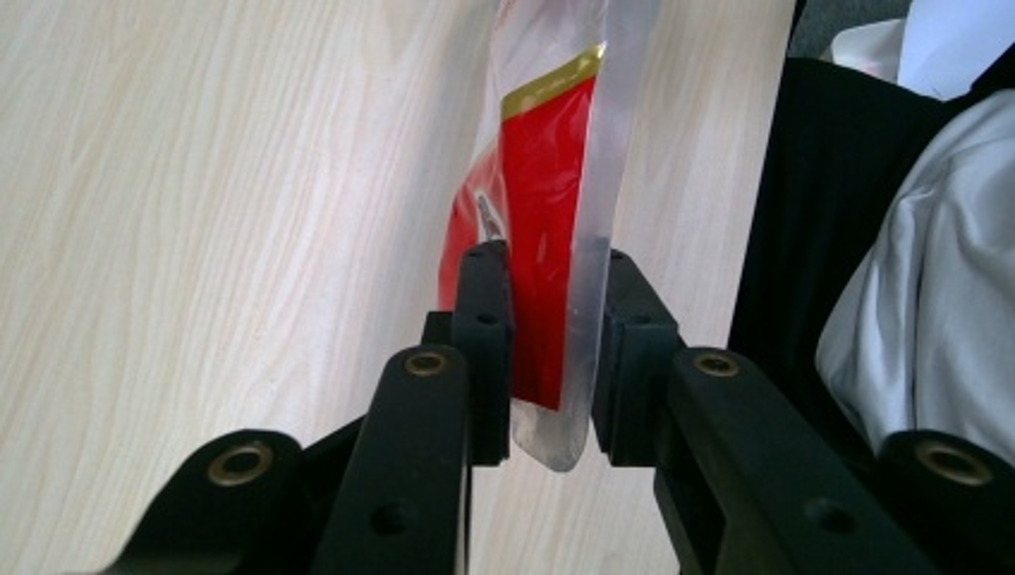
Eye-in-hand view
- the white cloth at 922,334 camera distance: 12 inches.
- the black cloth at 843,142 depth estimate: 16 inches.
